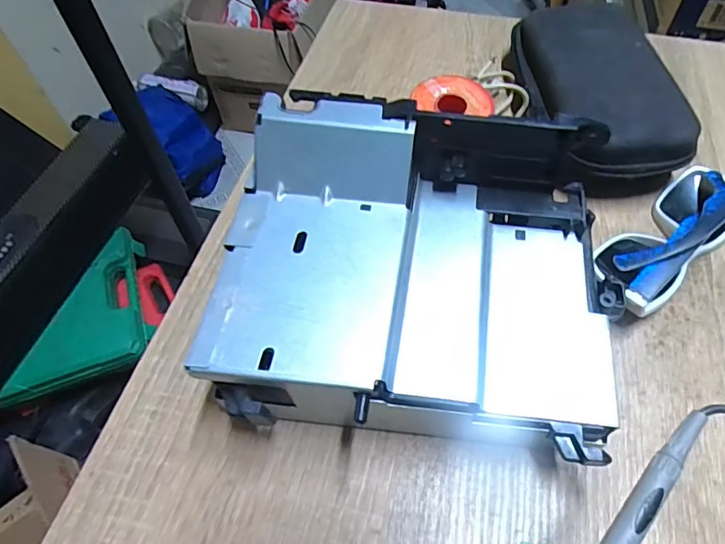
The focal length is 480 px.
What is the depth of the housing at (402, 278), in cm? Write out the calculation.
Edge pixels: (185, 359), (613, 359)
Real size ≈ 21.3 cm
Size in pixels = 613 - 185 = 428 px
Depth = focal length · real size / size in pixels = 480 · 21.3 / 428 = 23.9 cm
